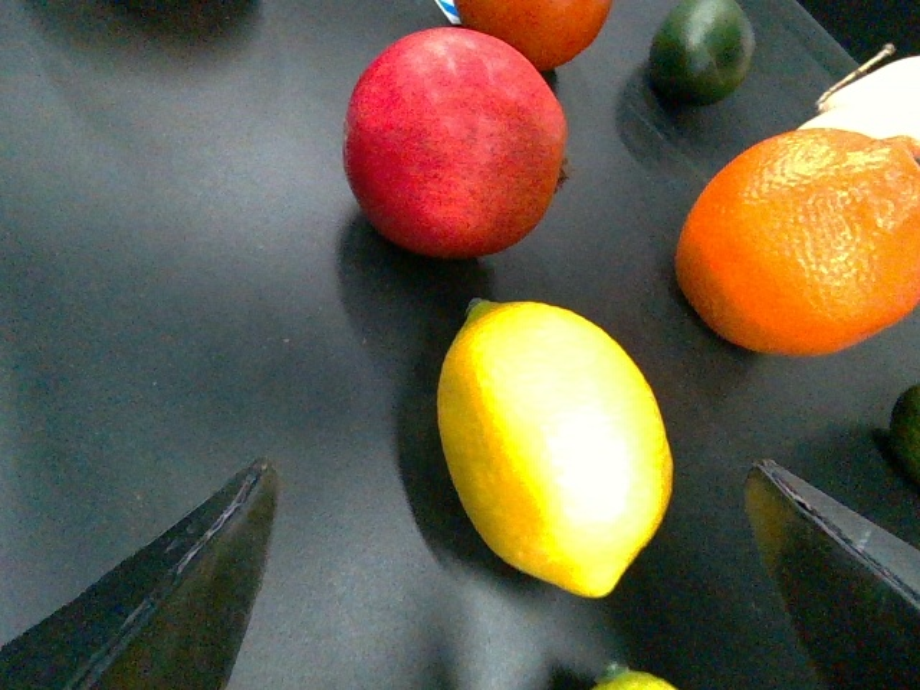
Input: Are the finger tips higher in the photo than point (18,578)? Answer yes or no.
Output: Yes.
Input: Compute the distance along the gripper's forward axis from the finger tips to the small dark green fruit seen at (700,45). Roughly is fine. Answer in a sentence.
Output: Along where the gripper points, the separation between its tips and the small dark green fruit seen at (700,45) is 28 cm.
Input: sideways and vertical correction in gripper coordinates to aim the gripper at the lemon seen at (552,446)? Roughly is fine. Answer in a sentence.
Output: Aligning the claw with the lemon seen at (552,446) in the end effector's frame takes 1 cm right and 2 cm down.
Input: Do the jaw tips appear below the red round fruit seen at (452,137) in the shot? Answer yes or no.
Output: Yes.
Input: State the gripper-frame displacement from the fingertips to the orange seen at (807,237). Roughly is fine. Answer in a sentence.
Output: The end effector reaches the orange seen at (807,237) with its fingertips after moving 12 cm right, 0 cm up and 12 cm forward.
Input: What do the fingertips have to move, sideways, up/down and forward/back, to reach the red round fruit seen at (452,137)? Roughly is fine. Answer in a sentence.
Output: The three-part move needed to put the fingertips on the red round fruit seen at (452,137) is 1 cm left, 4 cm up and 10 cm forward.
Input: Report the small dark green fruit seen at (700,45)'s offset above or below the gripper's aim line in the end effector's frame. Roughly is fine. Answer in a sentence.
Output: The gripper's vertical error to the small dark green fruit seen at (700,45), expressed in its own frame, is 6 cm up.
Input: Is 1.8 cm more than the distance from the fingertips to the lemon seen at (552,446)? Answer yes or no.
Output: No.
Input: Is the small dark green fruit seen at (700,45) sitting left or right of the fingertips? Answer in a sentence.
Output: To line up with the small dark green fruit seen at (700,45), the gripper must shift right.
